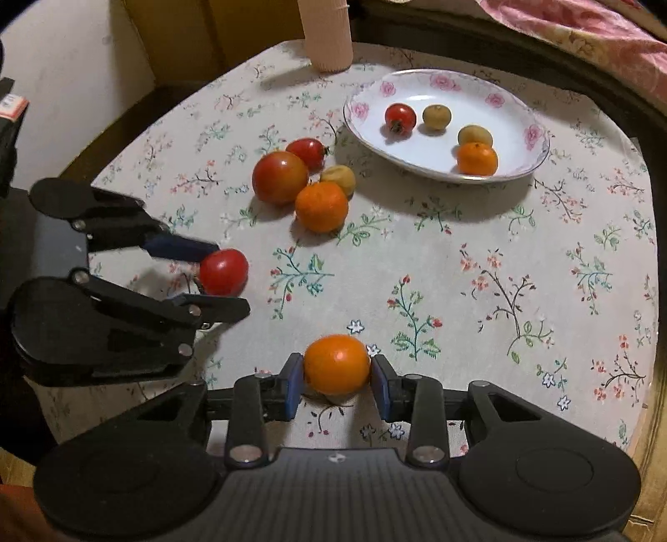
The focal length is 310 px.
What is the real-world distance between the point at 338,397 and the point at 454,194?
167mm

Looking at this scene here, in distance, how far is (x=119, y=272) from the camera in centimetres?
22.3

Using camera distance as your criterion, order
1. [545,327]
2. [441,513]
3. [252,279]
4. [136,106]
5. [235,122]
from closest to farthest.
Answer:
[441,513], [545,327], [252,279], [235,122], [136,106]

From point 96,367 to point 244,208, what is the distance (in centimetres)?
17.3

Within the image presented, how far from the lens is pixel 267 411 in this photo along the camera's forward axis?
0.100 meters

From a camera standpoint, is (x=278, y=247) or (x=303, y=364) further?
(x=278, y=247)

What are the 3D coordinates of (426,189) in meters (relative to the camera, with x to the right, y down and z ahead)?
(0.068, -0.075, 0.219)

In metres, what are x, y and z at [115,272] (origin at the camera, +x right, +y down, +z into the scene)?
(-0.194, -0.015, 0.224)

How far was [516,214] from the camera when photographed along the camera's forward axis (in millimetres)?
200

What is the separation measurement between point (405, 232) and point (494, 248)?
62mm

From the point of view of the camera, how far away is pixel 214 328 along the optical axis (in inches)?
7.52

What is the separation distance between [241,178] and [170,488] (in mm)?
254

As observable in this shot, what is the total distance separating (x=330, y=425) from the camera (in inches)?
6.15

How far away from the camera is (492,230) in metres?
0.196

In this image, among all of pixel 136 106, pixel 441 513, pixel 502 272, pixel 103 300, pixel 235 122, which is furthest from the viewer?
pixel 136 106

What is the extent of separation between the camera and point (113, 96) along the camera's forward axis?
0.671m

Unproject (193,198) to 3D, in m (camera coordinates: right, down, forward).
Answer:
(-0.126, -0.080, 0.248)

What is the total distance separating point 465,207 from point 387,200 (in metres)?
0.059

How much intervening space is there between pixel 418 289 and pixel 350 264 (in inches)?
1.81

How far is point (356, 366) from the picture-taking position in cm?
13.5

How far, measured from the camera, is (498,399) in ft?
0.249

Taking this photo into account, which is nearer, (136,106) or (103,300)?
(103,300)

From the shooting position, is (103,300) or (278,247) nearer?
(103,300)
